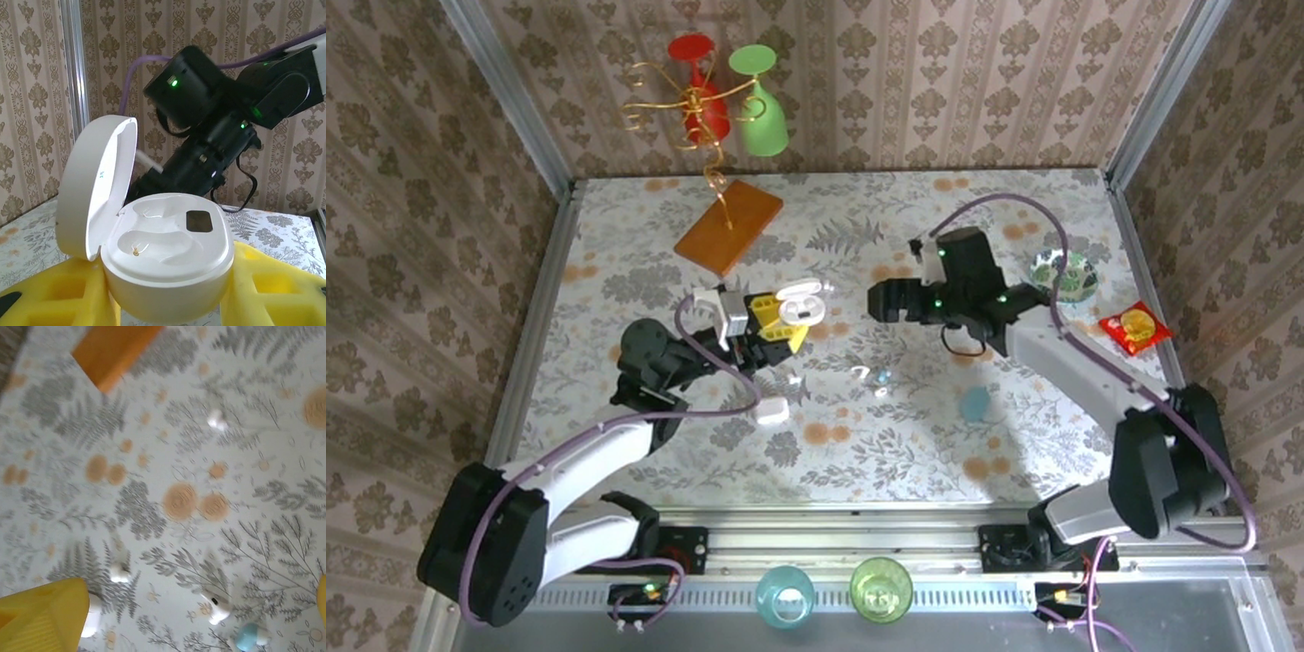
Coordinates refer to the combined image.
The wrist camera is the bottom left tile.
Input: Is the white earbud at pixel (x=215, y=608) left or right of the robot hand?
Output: right
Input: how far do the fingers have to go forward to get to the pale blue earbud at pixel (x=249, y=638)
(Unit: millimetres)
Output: 73 millimetres
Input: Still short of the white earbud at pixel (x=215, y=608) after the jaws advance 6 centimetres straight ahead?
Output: yes
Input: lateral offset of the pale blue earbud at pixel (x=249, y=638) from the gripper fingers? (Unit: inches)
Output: right by 1.6 inches
